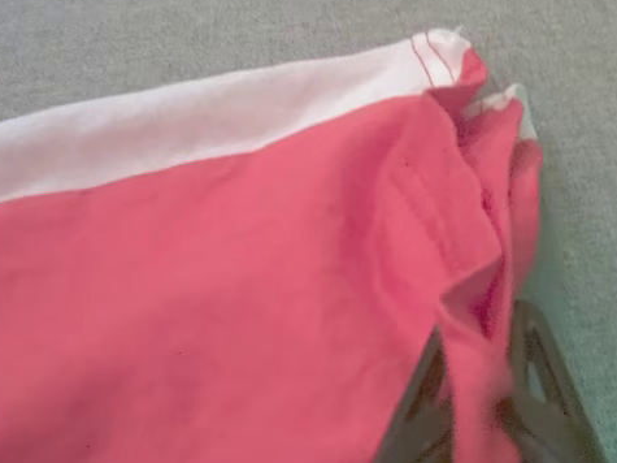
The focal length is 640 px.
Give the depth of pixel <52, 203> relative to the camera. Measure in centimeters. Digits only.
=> 18.6
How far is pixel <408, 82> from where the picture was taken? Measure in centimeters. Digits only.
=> 17.5
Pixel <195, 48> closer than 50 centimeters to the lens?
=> Yes
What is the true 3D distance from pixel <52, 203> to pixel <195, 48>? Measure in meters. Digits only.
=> 0.072
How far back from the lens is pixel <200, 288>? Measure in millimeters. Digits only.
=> 150
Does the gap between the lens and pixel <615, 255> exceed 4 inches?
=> Yes
